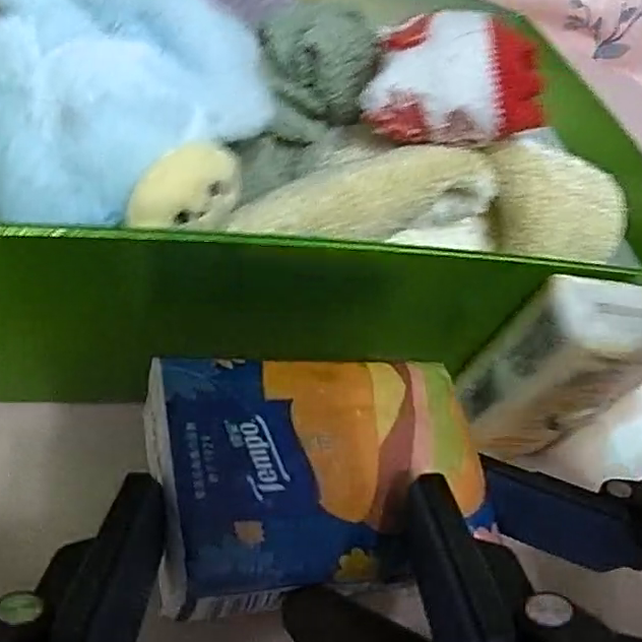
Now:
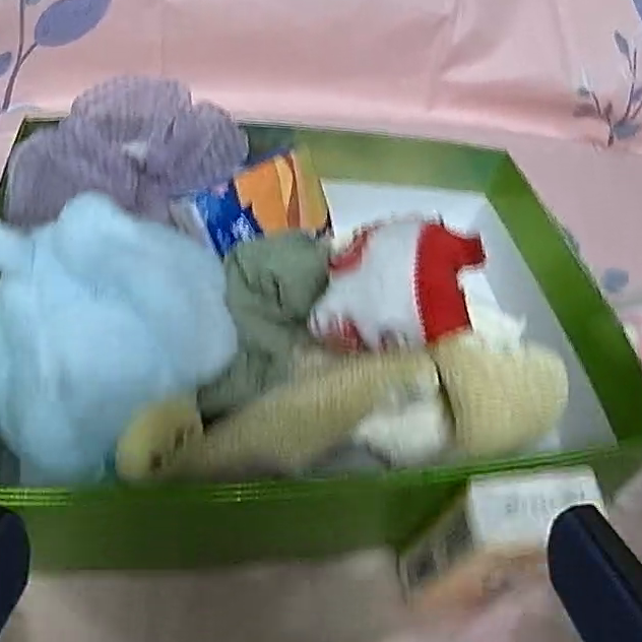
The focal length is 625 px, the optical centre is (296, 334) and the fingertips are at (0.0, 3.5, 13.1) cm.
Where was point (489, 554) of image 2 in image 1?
[580, 360]
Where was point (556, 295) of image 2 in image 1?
[586, 144]
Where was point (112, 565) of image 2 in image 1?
[101, 376]
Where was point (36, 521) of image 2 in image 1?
[17, 282]
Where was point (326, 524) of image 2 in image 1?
[379, 321]
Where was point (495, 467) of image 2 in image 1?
[574, 270]
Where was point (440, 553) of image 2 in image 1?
[509, 369]
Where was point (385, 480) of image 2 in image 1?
[462, 261]
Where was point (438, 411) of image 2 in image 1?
[486, 228]
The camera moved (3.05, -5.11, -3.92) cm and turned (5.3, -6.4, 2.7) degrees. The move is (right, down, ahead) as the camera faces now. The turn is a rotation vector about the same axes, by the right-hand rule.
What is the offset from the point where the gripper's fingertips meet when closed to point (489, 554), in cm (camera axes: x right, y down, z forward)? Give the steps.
In image 1: (580, 360)
Lens distortion: large, but it mostly cancels out here
Without the rotation = (580, 360) rotated by (-5.3, 6.4, -2.7) degrees = (674, 406)
Shift in x = 674 − 489 = 185 px
Pixels from centre = 674 − 296 = 378 px
Depth = (focal length × move right − pixels from centre × move ahead) ÷ shift = (625 × 3.05 − 378 × (-3.92)) ÷ 185 = (1906.25 − (-1481.76)) ÷ 185 = 3388.01 ÷ 185 = 18.3 cm
Right of the camera ≈ 6.1 cm
Down from the camera ≈ 7.0 cm
From the fingertips = (right, down, depth) − fingertips = (6.1, 7.0, 18.3) − (0.0, 3.5, 13.1) = (6.1, 3.5, 5.2) cm
Would closing now pinch that exact spot? no
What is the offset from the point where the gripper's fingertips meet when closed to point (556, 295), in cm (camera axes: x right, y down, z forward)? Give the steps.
In image 1: (586, 144)
Lens distortion: too large to triangulate
Depth ≈ 30.0 cm
Right of the camera ≈ 13.3 cm
Down from the camera ≈ -2.0 cm
From the fingertips = (right, down, depth) − fingertips = (13.3, -2.0, 30.0) − (0.0, 3.5, 13.1) = (13.3, -5.5, 16.9) cm
Would closing now pinch that exact spot? no
